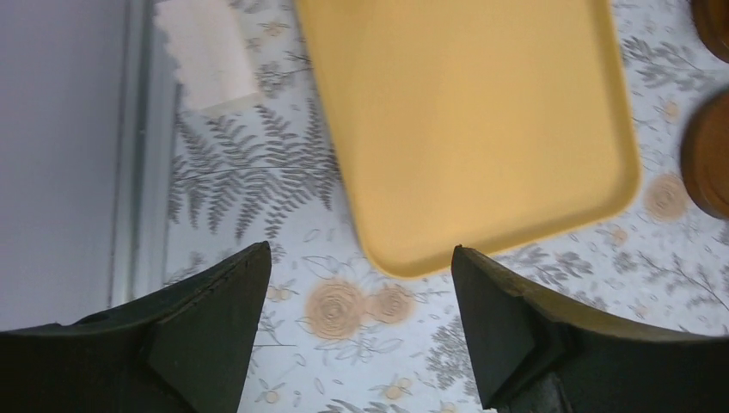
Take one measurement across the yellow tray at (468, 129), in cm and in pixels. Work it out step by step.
Actual size ≈ 22.3 cm
Opposite edges: (334, 145), (622, 67)
Size in pixels = √((622 − 334)² + (145 − 67)²) = 298 px
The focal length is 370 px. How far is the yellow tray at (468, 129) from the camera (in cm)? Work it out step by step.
Distance = focal length × actual size ÷ size in pixels = 370 × 22.3 ÷ 298 = 27.7 cm
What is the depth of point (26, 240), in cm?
23.8
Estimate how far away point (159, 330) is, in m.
0.070
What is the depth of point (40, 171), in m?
0.237
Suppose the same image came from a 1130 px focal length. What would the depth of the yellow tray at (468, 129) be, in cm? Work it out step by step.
Distance = focal length × actual size ÷ size in pixels = 1130 × 22.3 ÷ 298 = 84.6 cm
